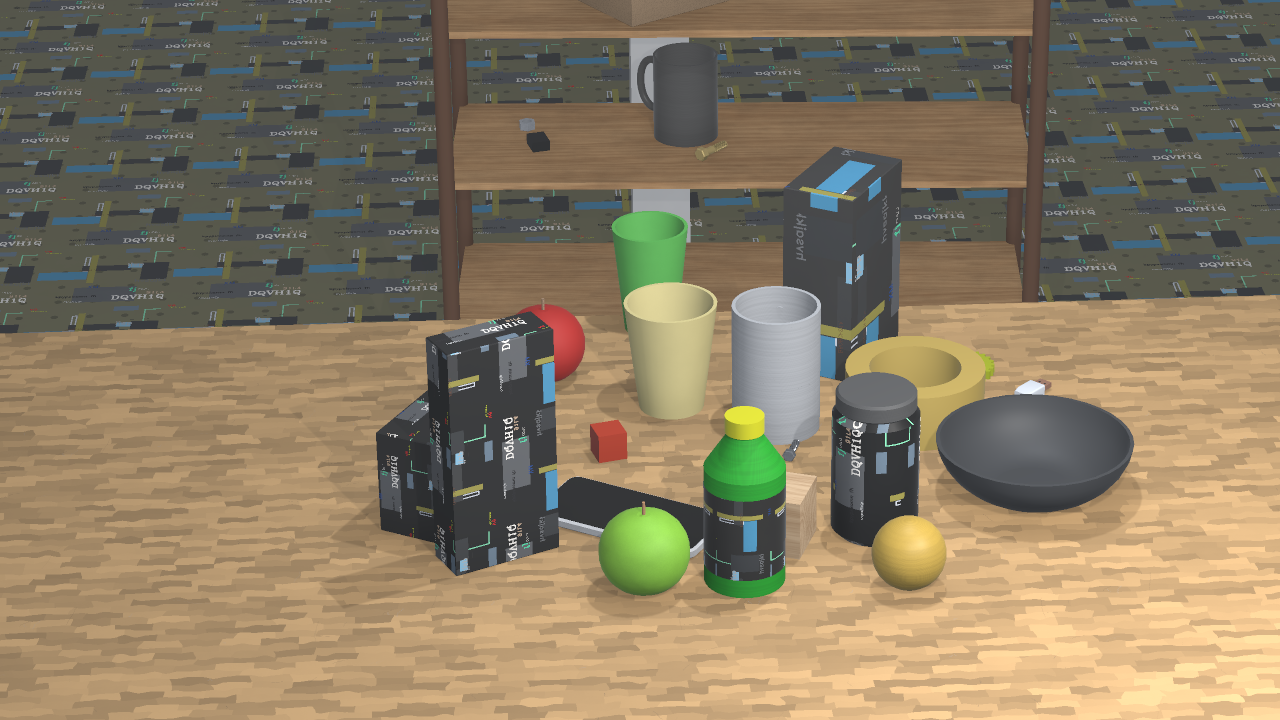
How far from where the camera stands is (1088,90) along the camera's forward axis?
18.997 feet

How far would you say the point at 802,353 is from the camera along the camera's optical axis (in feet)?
9.309

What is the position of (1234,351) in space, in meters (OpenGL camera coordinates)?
(0.511, 0.007, -3.010)

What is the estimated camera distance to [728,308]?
4575 millimetres

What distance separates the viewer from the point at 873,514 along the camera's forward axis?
106.13 inches

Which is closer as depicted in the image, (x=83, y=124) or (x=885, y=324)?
(x=885, y=324)

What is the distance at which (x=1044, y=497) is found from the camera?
271.1 centimetres

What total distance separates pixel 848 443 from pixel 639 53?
81.36 inches

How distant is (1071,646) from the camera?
2.580 metres

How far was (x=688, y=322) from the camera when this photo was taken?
9.387 feet

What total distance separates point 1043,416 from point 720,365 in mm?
306

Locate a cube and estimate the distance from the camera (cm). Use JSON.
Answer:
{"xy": [608, 441], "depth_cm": 283.8}

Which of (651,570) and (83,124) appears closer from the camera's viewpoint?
(651,570)

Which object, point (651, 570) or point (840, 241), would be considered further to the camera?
point (840, 241)

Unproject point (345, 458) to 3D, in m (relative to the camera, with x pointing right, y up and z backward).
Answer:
(-0.240, -0.080, -2.857)

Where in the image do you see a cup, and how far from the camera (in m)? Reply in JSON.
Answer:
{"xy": [670, 346], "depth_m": 2.871}

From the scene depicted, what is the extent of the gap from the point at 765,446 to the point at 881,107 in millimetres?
2081

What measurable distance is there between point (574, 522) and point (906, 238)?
2.594 metres

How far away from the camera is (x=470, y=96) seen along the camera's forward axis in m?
5.803
